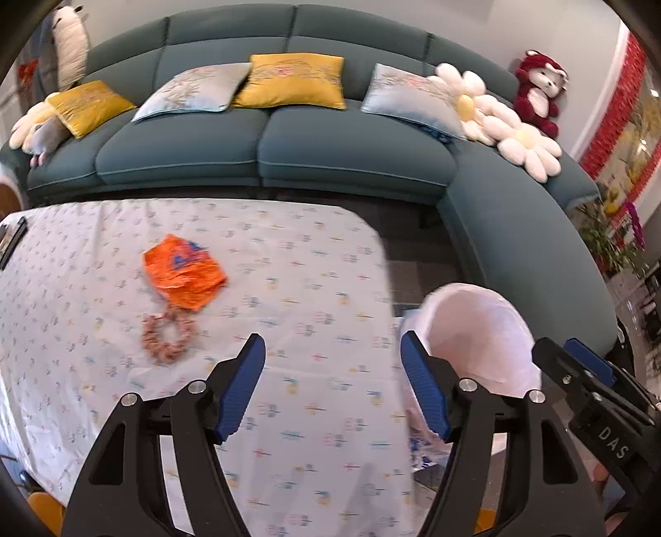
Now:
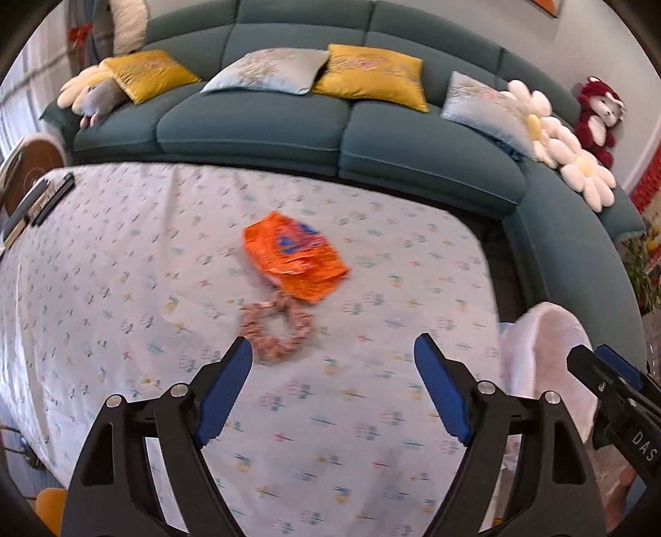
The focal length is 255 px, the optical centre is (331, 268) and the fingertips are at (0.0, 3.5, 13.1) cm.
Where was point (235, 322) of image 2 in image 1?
[140, 332]
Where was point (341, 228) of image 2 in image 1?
[228, 240]
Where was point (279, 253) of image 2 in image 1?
[172, 270]
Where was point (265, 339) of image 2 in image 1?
[158, 344]
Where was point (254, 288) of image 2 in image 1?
[154, 303]
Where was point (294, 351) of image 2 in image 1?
[181, 353]
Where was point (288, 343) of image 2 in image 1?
[175, 346]
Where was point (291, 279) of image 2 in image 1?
[176, 292]
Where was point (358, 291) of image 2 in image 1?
[236, 296]
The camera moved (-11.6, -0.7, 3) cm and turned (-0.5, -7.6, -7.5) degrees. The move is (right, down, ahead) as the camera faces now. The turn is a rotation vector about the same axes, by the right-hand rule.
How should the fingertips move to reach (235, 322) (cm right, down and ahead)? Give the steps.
In image 1: (140, 332)
Lens distortion: too large to triangulate
Estimated depth: about 25.8 cm
Right of the camera: about -10.4 cm
Down from the camera: about 5.8 cm
From the fingertips = (right, down, depth) - fingertips = (-10.4, 5.8, 25.8) - (0.0, 3.5, 13.1) = (-10.4, 2.3, 12.7) cm
Between the fingers? no
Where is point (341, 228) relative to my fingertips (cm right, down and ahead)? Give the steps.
In image 1: (228, 240)
Lens distortion: too large to triangulate
Estimated depth: about 35.3 cm
Right of the camera = (x - centre x) * depth / focal length = (341 - 331) * 35.3 / 255 = 1.4 cm
Down from the camera = (y - centre y) * depth / focal length = (228 - 268) * 35.3 / 255 = -5.5 cm
From the fingertips = (right, down, depth) - fingertips = (1.4, -5.5, 35.3) - (0.0, 3.5, 13.1) = (1.4, -9.0, 22.2) cm
Between the fingers? no
